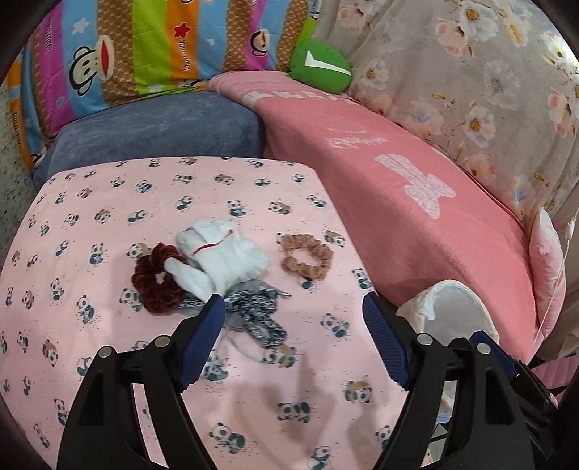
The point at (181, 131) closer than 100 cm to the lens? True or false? True
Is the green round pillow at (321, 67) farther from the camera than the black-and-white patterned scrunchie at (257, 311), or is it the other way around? The green round pillow
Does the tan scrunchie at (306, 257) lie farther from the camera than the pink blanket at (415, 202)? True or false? False
